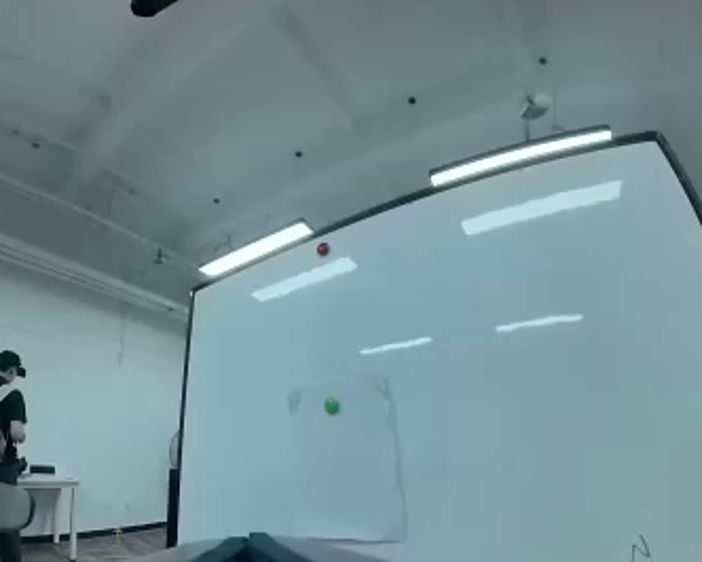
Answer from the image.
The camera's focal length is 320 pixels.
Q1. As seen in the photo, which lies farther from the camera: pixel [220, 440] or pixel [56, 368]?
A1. Pixel [56, 368]

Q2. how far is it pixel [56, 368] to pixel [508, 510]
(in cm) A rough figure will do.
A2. 344 cm

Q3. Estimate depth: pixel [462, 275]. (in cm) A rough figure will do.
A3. 58 cm

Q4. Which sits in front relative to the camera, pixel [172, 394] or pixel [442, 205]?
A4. Pixel [442, 205]

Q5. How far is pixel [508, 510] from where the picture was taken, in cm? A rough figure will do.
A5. 39 cm

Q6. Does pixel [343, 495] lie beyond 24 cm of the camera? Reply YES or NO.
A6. YES

